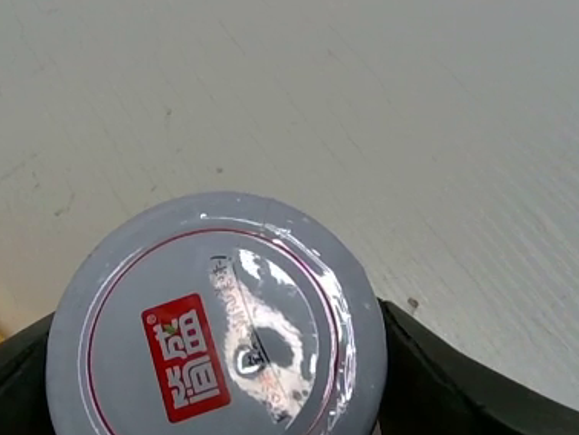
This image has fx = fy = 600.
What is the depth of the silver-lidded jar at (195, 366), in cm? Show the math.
True size ≈ 6.0 cm
Opposite edges: (48, 366), (383, 366)
Apparent size = 383 - 48 = 335 px
Depth = focal length × true size / apparent size = 600 × 6.0 / 335 = 10.7 cm
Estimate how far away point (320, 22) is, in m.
0.250
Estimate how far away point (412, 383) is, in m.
0.109
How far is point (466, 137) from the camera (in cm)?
21.7
